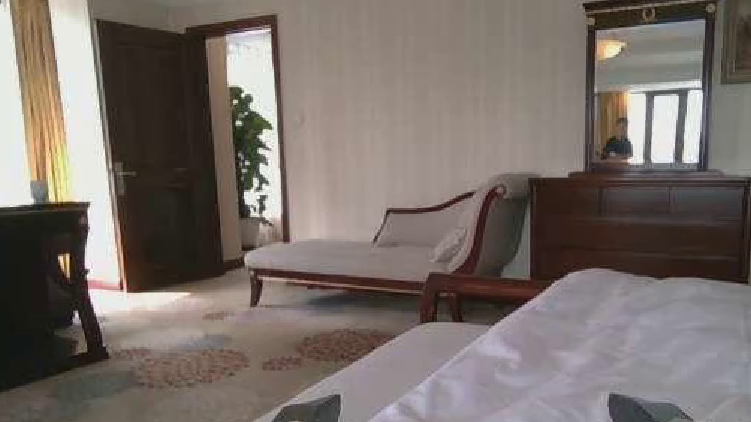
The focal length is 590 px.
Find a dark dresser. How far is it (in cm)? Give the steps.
Position in the image: (645, 225)
Edge pixels: (531, 224), (749, 227)
Size in the image = √((749 − 531)² + (227 − 224)²) = 218 px
Physical size ≈ 110.9 cm
Distance from the camera = focal length × physical size / size in the image = 590 × 110.9 / 218 = 300.1 cm
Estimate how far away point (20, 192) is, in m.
4.448
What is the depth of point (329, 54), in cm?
420.3
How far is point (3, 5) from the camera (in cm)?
431.5
